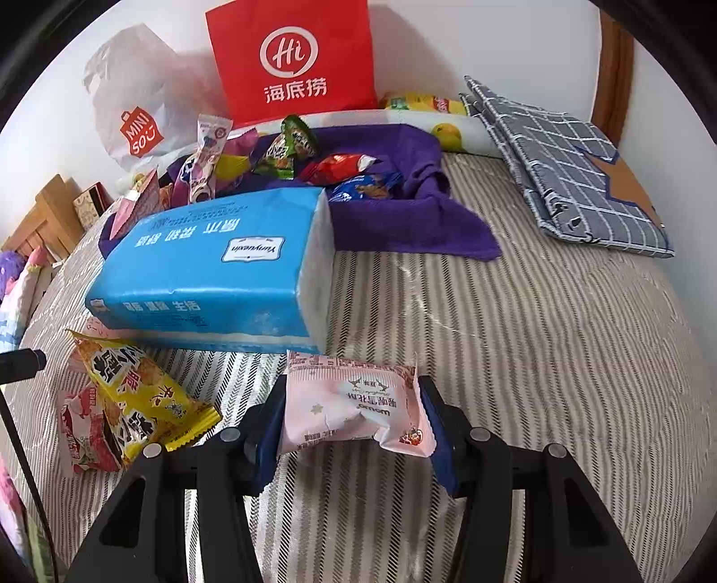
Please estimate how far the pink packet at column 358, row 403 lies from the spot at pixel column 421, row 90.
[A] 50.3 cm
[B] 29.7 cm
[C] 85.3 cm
A
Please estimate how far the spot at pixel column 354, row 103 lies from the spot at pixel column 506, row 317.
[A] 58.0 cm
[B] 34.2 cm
B
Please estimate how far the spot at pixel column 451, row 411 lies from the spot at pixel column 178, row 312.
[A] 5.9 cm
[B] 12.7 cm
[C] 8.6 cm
B
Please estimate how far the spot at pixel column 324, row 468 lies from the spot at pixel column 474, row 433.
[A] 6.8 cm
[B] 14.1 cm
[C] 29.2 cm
A
